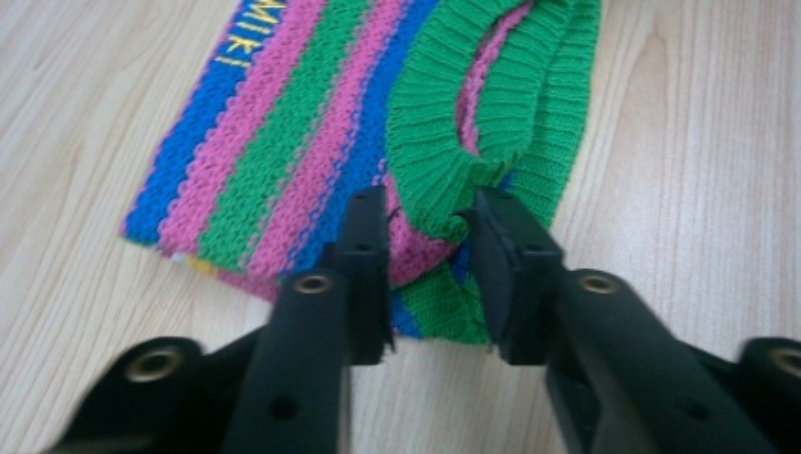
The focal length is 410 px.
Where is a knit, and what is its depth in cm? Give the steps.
Pixel: (418, 97)
Endpoints: (194, 89), (564, 184)
Size in the image = √((564 - 194)² + (184 - 89)²) = 382 px
Physical size ≈ 14.0 cm
Distance from the camera = focal length × physical size / size in the image = 410 × 14.0 / 382 = 15.0 cm
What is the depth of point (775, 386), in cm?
5.4
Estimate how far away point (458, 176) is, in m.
0.11
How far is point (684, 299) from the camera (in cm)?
11.3
